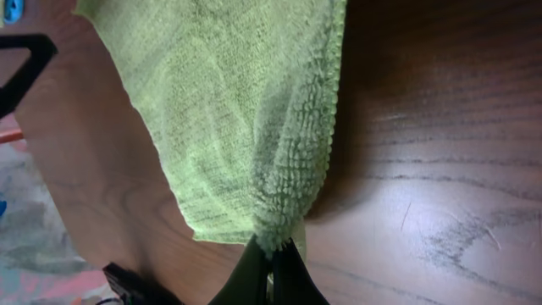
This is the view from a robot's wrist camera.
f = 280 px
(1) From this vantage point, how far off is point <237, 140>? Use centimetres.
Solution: 20.5
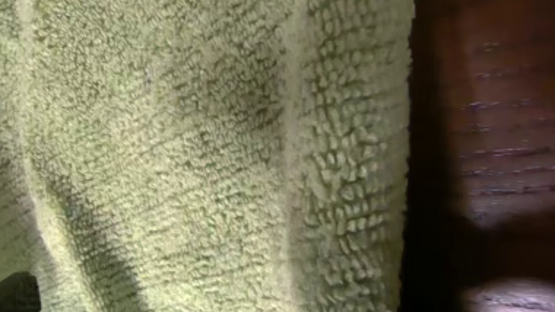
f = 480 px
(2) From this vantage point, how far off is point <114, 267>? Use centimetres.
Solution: 13.5
